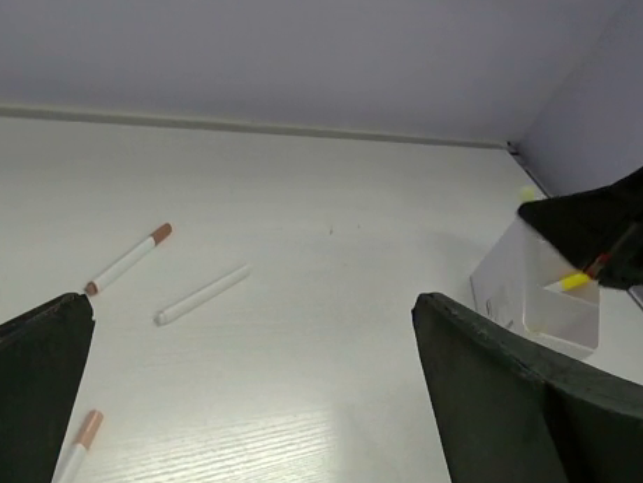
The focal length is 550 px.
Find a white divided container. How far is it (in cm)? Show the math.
Location: (509, 283)
Endpoints: (487, 257), (597, 342)
Size in the image = sqrt((597 - 487)**2 + (342 - 257)**2) = 139 px
True size ~ 15.1 cm
Distance = focal length * true size / size in the image = 550 * 15.1 / 139 = 59.7 cm
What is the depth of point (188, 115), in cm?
78.4
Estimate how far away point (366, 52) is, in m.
0.791
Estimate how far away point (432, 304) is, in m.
0.138
